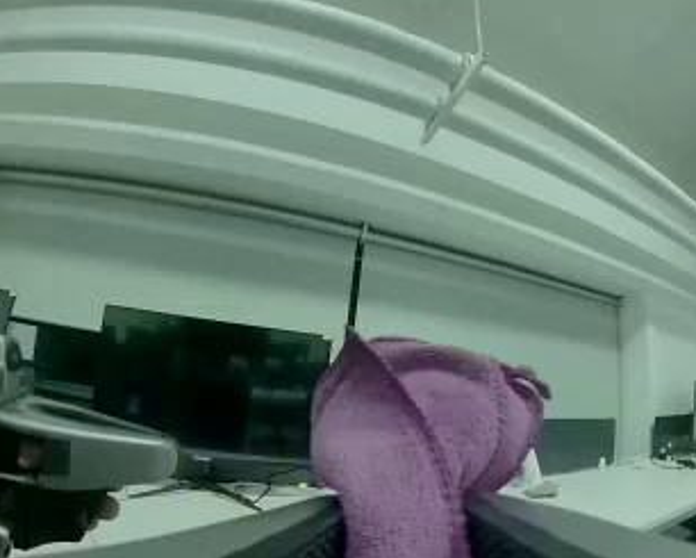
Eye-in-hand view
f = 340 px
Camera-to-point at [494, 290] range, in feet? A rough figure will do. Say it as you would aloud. Five feet
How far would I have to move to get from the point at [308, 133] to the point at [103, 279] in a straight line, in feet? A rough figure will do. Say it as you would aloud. Three feet
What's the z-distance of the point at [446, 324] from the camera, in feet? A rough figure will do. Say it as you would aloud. Five feet
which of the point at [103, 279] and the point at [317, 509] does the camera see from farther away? The point at [103, 279]
